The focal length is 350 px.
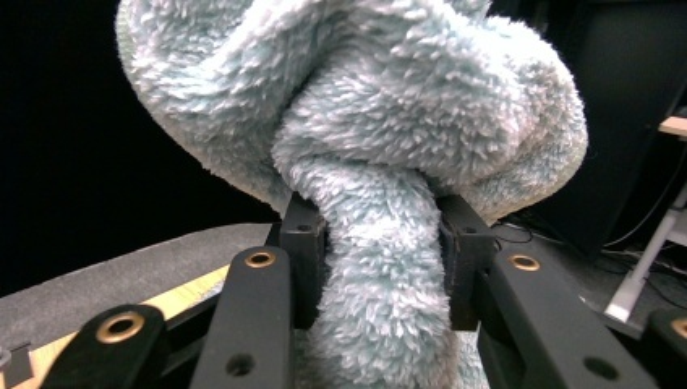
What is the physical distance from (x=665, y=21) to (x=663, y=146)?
41.9 cm

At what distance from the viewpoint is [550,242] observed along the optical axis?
69.22 inches

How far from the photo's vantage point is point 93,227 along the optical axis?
107.6cm

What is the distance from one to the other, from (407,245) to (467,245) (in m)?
0.013

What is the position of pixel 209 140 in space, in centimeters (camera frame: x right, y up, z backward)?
(-3.1, 1.3, -8.3)

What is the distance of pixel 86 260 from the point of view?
111.8cm

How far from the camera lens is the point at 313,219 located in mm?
81

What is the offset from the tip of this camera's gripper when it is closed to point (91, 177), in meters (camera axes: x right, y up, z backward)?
(-0.729, 0.055, -0.890)

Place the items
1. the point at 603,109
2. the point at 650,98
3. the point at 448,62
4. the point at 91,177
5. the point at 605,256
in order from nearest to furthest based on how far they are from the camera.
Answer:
the point at 448,62
the point at 91,177
the point at 650,98
the point at 603,109
the point at 605,256

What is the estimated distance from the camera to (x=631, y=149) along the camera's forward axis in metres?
1.263

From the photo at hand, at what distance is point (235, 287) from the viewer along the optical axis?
6.4 cm

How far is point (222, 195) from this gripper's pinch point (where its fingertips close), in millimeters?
1223

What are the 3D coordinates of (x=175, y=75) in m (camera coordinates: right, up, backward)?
(-0.037, 0.027, -0.079)

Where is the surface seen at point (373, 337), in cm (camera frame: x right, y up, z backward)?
(0.6, -2.9, -7.2)

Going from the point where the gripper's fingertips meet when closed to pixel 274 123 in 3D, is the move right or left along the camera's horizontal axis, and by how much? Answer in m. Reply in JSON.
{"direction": "left", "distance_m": 0.025}

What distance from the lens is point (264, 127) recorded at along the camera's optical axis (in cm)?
8.4

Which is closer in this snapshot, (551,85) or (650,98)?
(551,85)

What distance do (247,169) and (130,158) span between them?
1121 millimetres

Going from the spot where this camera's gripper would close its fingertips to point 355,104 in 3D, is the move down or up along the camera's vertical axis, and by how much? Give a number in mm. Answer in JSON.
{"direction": "up", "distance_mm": 26}

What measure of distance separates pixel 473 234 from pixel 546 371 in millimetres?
31

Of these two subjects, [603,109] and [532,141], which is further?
[603,109]

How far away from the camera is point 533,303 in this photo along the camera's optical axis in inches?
2.37

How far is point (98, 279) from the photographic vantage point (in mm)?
1257

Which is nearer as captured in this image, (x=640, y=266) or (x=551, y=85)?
(x=551, y=85)

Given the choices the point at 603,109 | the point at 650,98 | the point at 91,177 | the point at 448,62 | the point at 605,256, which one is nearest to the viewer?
the point at 448,62

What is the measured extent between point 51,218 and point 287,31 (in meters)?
1.241

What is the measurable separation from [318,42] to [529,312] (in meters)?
0.066
